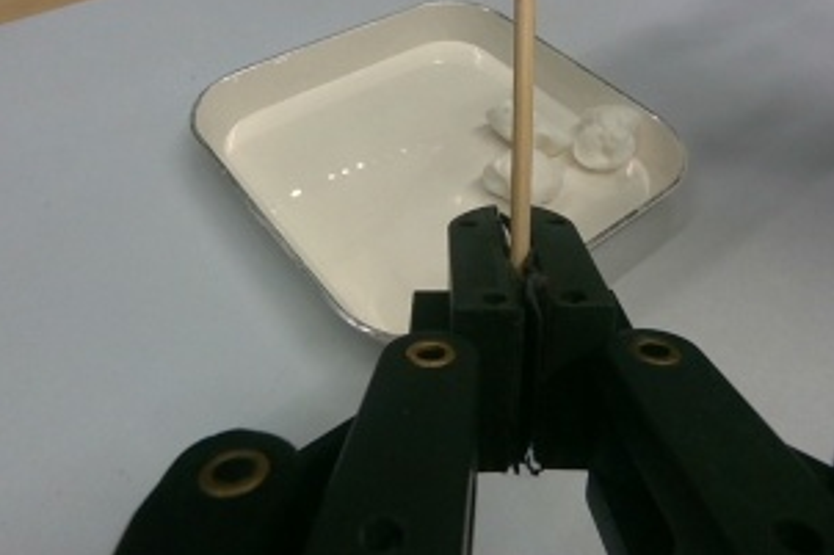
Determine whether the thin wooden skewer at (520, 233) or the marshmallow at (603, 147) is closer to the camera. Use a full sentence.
Of the thin wooden skewer at (520, 233) and the marshmallow at (603, 147), the shallower in depth is the thin wooden skewer.

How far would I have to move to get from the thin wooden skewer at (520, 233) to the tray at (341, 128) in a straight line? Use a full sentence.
As the crow flies, the thin wooden skewer at (520, 233) to the tray at (341, 128) is 174 mm.

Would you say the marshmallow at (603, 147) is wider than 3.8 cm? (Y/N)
N

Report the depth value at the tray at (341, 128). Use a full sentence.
In this image, the depth of the tray at (341, 128) is roughly 252 mm.

